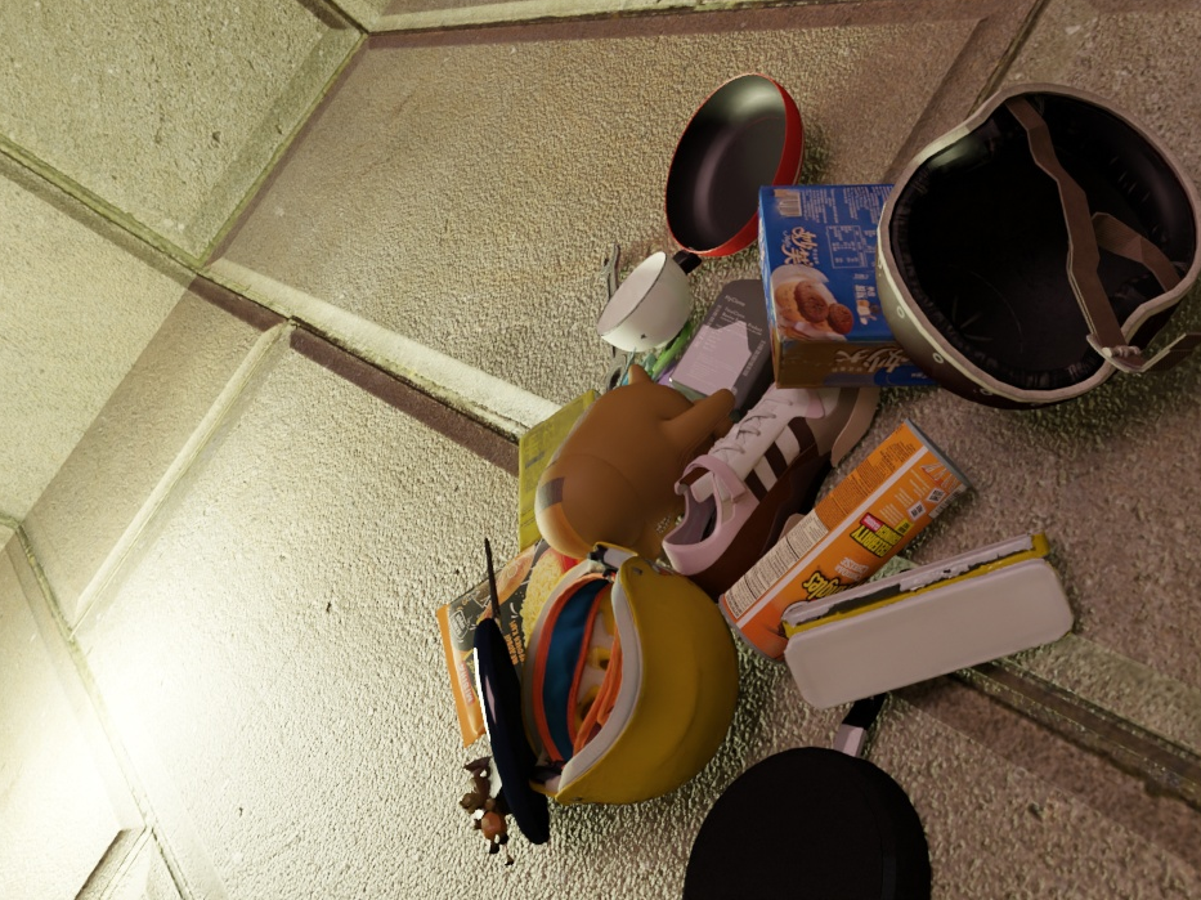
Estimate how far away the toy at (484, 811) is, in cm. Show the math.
Edges: (467, 762), (499, 851)
Actual size across the line of sight ≈ 8.7 cm
Apparent size = √((499 − 467)² + (851 − 762)²) = 95 px
Focal length ≈ 1180 px
Distance from the camera = focal length × actual size ÷ apparent size = 1180 × 8.7 ÷ 95 = 108.1 cm
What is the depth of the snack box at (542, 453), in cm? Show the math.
Edges: (582, 393), (519, 550)
Actual size across the line of sight ≈ 18.4 cm
Apparent size = √((582 − 519)² + (550 − 393)²) = 169 px
Distance from the camera = focal length × actual size ÷ apparent size = 1180 × 18.4 ÷ 169 = 128.5 cm
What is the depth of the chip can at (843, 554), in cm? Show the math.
Edges: (740, 636), (939, 450)
Actual size across the line of sight ≈ 22.2 cm
Apparent size = √((939 − 740)² + (636 − 450)²) = 272 px
Distance from the camera = focal length × actual size ÷ apparent size = 1180 × 22.2 ÷ 272 = 96.3 cm
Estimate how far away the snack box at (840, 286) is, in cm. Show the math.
Edges: (844, 185), (844, 387)
Actual size across the line of sight ≈ 18.2 cm
Apparent size = 387 − 185 = 202 px
Distance from the camera = focal length × actual size ÷ apparent size = 1180 × 18.2 ÷ 202 = 106.3 cm
